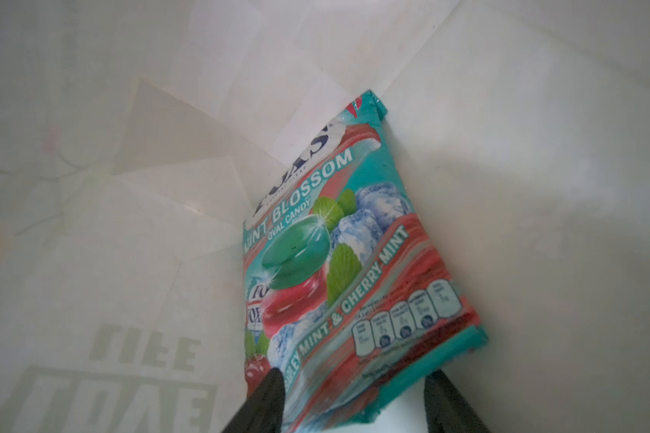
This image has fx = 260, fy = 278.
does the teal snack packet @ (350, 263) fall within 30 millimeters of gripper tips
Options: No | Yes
No
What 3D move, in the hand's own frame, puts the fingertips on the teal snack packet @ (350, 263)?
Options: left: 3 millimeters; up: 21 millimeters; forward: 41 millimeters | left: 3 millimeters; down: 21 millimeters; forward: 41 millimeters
left: 3 millimeters; up: 21 millimeters; forward: 41 millimeters
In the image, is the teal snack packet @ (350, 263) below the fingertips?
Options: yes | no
no
